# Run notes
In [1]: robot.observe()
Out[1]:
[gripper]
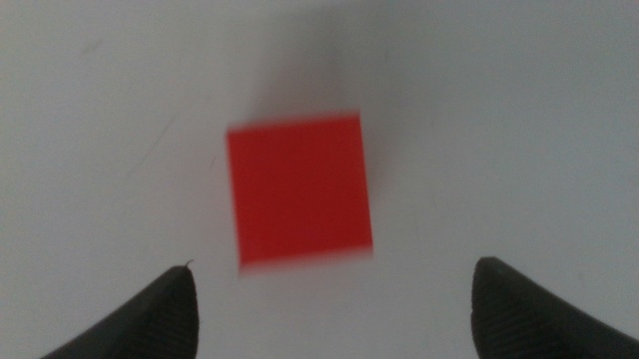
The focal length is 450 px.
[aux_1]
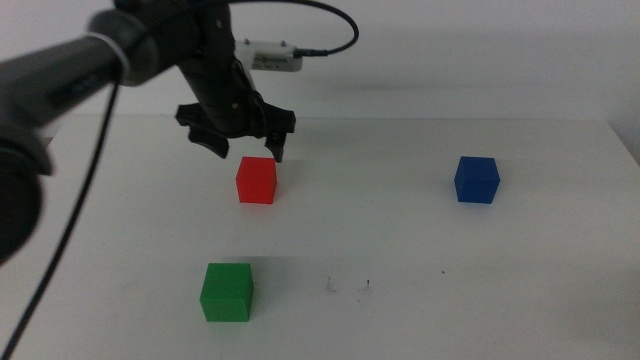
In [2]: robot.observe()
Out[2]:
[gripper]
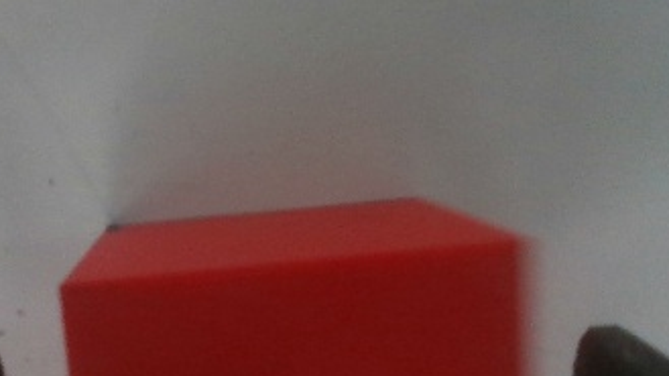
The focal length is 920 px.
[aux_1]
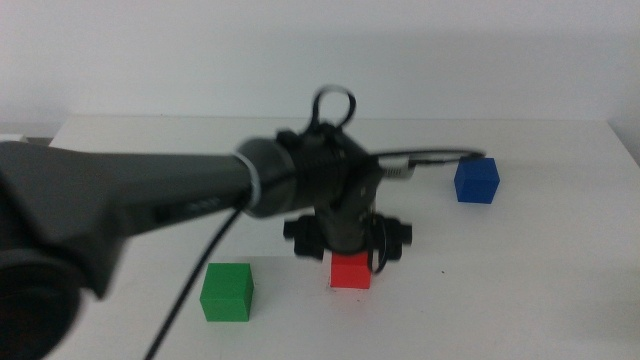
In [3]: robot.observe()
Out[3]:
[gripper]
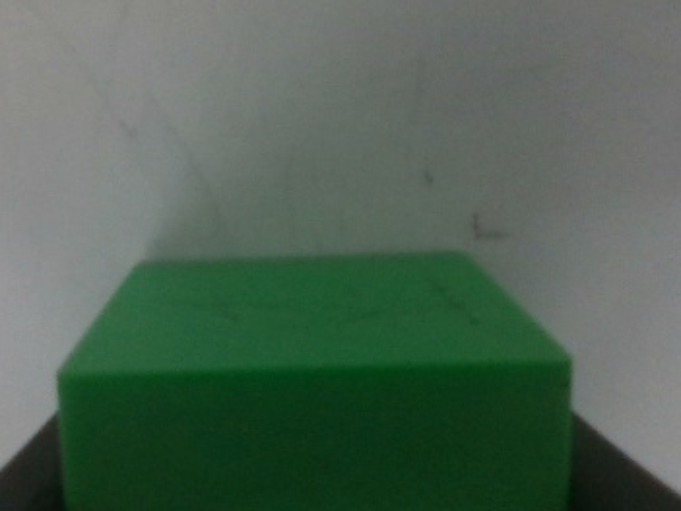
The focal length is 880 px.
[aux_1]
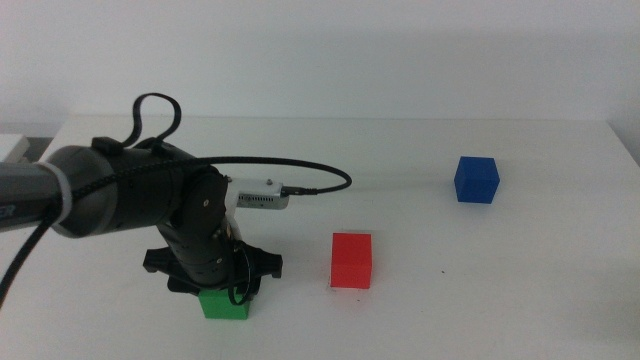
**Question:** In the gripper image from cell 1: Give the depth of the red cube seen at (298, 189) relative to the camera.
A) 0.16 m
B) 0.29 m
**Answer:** A) 0.16 m

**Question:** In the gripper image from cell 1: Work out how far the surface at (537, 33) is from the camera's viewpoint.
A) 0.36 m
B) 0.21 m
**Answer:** B) 0.21 m

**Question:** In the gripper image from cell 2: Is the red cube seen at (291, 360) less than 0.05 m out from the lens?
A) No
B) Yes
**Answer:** A) No

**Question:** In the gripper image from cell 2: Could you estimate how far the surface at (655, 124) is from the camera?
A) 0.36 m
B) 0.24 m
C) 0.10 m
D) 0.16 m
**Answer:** D) 0.16 m

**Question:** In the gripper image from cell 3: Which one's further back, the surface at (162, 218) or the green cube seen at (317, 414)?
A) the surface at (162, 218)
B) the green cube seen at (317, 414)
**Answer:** A) the surface at (162, 218)

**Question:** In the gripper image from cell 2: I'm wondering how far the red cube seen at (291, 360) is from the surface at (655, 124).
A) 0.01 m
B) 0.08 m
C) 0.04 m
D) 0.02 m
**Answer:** B) 0.08 m

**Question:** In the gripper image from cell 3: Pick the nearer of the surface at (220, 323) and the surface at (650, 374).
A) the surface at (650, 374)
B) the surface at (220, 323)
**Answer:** B) the surface at (220, 323)

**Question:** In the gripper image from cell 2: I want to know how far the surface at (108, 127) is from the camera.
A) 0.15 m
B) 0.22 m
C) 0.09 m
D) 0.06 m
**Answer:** A) 0.15 m

